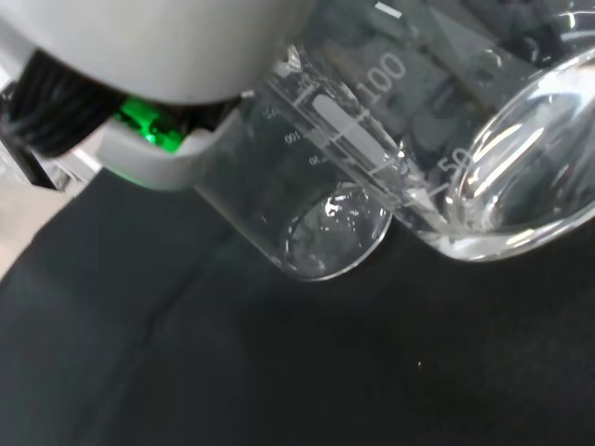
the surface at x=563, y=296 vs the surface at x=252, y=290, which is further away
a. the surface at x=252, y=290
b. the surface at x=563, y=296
a
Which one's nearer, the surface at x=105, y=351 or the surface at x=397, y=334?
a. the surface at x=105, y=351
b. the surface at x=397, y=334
b
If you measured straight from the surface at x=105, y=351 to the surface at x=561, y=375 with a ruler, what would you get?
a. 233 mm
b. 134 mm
a
